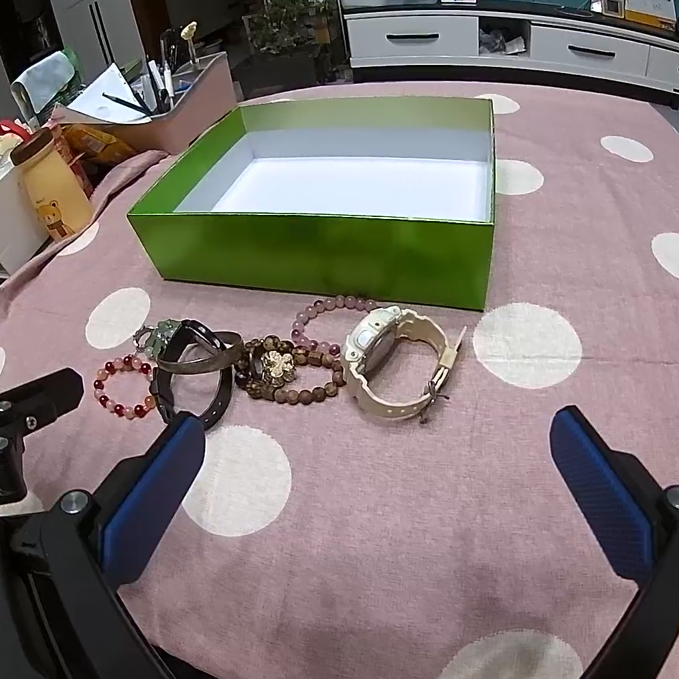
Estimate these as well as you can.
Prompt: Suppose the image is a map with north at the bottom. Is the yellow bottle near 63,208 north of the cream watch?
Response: No.

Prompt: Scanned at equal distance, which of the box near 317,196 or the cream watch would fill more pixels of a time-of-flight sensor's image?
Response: The box.

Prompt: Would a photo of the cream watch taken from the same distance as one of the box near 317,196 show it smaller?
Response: Yes.

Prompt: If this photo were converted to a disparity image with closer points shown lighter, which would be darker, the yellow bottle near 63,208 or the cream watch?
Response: The yellow bottle.

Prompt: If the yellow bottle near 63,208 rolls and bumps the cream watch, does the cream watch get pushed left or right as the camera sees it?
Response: Right.

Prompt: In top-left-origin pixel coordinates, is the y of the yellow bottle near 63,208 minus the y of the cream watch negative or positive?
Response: Negative.

